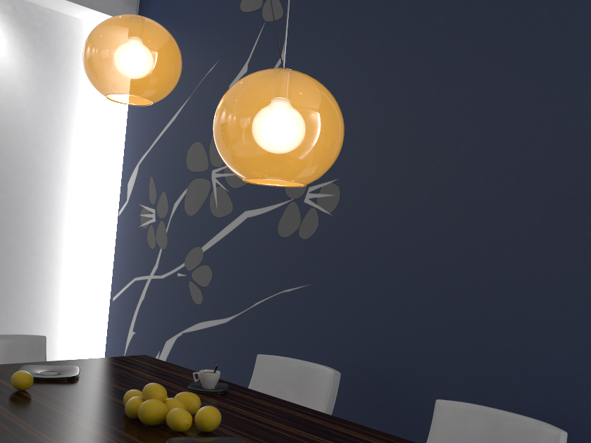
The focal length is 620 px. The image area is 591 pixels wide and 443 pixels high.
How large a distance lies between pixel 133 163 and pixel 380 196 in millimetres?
2598

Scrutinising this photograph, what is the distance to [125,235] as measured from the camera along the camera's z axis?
5168 millimetres

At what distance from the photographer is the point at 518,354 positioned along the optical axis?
275cm

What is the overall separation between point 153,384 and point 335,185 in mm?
1898

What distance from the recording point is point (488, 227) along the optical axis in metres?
2.90

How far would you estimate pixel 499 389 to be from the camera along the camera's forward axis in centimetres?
279

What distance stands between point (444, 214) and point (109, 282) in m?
3.52

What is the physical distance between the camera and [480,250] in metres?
2.91

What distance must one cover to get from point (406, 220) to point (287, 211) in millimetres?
875

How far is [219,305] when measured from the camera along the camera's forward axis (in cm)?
422

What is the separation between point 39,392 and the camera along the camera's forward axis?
7.15ft

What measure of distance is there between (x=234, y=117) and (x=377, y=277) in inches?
75.7

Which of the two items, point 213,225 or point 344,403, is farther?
point 213,225

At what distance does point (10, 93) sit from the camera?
16.2ft

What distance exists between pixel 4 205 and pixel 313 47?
282 centimetres

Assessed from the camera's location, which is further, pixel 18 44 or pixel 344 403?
pixel 18 44

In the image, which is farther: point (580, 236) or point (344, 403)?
point (344, 403)

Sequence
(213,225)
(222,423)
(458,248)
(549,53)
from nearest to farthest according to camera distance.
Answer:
(222,423) < (549,53) < (458,248) < (213,225)

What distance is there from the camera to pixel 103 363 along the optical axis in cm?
277

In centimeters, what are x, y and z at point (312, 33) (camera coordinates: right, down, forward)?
(10, -115, 383)

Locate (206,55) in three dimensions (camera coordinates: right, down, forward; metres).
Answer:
(-0.66, -1.23, 4.60)

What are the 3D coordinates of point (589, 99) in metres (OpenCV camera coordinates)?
(1.23, -0.51, 2.63)

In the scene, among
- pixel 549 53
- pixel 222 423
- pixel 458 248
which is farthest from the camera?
pixel 458 248
